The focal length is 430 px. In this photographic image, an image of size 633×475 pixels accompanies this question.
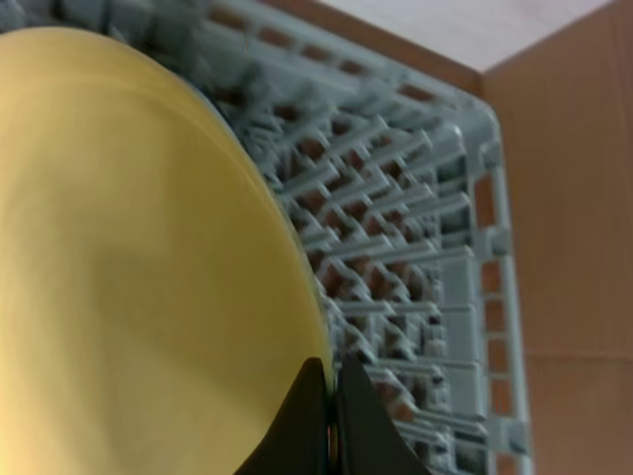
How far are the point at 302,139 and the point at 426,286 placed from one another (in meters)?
0.204

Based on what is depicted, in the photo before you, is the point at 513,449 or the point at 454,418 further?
the point at 454,418

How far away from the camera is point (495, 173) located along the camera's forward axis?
17.69 inches

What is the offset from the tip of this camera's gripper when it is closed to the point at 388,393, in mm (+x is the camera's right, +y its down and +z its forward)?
(70, 119, 324)

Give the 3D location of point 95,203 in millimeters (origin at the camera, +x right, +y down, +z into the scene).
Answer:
(-60, -9, 117)

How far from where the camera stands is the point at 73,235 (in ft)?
0.391

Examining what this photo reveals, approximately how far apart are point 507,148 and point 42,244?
592mm

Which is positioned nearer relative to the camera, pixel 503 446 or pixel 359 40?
pixel 503 446

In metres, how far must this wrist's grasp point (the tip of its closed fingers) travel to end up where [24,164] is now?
0.099

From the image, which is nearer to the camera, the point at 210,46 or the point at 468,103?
the point at 210,46

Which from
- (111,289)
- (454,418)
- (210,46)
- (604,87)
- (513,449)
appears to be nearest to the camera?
(111,289)

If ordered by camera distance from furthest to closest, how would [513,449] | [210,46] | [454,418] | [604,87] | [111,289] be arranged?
[604,87] > [454,418] > [513,449] > [210,46] > [111,289]

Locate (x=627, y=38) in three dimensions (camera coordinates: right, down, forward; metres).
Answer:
(0.351, -0.224, 0.471)

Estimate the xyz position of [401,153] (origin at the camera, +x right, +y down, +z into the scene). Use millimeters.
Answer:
(96, -95, 482)

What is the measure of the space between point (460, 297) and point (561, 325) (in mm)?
158

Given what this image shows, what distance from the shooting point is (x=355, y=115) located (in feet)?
1.490

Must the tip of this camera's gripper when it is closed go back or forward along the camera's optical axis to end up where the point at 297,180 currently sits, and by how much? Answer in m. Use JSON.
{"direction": "forward", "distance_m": 0.300}

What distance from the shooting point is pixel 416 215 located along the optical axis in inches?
18.49

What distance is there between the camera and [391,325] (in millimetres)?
433

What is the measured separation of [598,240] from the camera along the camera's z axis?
0.481 metres

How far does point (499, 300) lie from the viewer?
0.427 meters

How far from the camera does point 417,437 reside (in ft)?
1.409

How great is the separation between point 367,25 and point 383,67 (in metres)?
0.179

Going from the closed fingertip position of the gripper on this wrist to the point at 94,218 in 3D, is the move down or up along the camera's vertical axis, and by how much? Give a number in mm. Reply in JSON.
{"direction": "up", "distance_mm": 40}

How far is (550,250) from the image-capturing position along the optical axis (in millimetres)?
526

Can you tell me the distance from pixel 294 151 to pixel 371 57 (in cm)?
10.9

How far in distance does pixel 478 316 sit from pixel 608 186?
21.6cm
